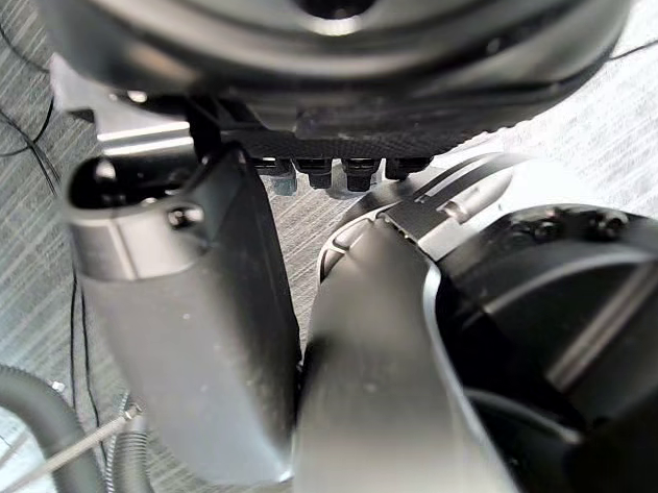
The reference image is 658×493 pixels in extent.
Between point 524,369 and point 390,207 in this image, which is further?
point 390,207

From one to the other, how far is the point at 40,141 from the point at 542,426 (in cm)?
91.8

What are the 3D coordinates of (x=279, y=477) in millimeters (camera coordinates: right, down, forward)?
(-12, 57, 77)

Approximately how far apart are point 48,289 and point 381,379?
0.96 metres

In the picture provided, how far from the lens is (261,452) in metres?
0.07

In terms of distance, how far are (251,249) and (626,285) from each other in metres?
0.08

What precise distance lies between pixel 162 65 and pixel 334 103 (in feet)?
0.08

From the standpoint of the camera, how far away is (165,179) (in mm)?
56

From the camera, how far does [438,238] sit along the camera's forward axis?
94mm

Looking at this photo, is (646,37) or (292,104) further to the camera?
(646,37)

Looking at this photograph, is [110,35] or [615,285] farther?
[615,285]

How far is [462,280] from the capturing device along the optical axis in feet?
0.26

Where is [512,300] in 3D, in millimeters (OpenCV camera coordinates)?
(41, 12, 70)

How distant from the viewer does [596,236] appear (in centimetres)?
7.0

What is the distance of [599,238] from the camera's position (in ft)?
0.23

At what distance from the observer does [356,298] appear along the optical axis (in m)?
0.09

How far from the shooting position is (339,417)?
6.6cm

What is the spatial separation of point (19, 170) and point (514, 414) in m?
0.96

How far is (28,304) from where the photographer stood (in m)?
0.77

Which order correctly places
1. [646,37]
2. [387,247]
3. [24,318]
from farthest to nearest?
[24,318] > [646,37] > [387,247]

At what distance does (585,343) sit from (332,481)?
6.1 centimetres

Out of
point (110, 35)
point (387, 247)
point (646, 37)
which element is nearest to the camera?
point (110, 35)

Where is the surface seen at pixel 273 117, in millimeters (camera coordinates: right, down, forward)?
(-10, -23, 57)
